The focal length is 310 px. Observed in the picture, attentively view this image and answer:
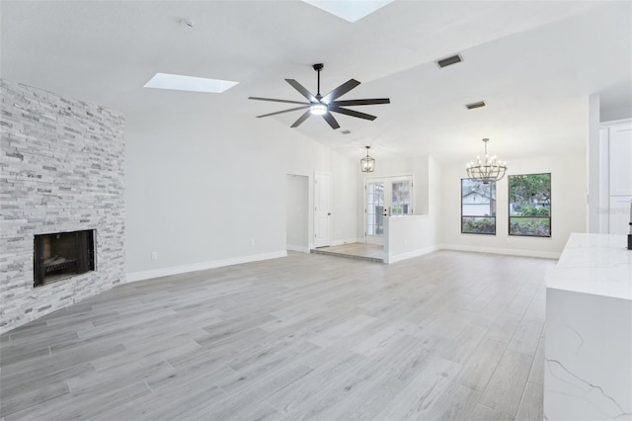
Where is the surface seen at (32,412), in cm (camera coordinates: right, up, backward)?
(-180, -128, -195)

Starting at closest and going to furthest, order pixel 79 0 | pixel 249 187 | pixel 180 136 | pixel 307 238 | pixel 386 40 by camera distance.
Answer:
pixel 79 0, pixel 386 40, pixel 180 136, pixel 249 187, pixel 307 238

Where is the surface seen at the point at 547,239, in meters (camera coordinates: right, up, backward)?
(5.70, -0.72, -7.56)

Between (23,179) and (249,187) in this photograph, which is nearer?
(23,179)

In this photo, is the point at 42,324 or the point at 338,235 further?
the point at 338,235

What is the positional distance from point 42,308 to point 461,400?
453 centimetres

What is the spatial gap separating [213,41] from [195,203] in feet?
11.6

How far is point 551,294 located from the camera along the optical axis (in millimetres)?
1144

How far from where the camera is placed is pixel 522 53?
392 centimetres

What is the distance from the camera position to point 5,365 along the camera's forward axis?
2518 mm

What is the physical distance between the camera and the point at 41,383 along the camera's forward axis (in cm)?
225

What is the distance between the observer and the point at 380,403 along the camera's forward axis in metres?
2.01

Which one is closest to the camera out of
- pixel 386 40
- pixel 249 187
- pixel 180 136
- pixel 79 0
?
pixel 79 0

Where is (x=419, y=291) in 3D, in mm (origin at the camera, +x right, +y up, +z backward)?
(1551, -1210, -4613)

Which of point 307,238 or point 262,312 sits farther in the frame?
point 307,238

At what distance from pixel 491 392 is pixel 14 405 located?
3.20 meters

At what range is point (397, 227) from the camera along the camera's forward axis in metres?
7.02

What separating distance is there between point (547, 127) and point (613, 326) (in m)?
6.38

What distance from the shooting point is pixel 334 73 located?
403 cm

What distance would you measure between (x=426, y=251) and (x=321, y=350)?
6222mm

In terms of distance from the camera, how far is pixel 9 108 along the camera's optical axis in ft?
11.1

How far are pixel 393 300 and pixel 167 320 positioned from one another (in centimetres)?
280

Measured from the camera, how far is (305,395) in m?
2.10
